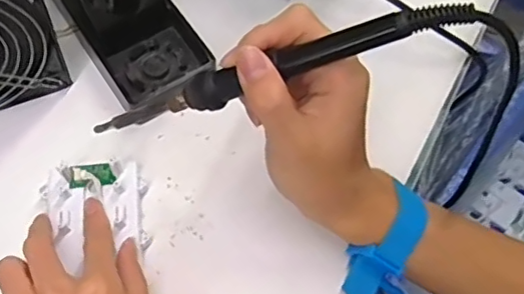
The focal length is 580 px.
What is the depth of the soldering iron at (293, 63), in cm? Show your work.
Edge pixels: (96, 126), (472, 14)
Real span across the line of sight ≈ 20.4 cm
Span in the image = sqrt((472 - 96)^2 + (126 - 14)^2) = 392 px
Distance from the camera = focal length * real span / span in the image = 580 * 20.4 / 392 = 30.2 cm
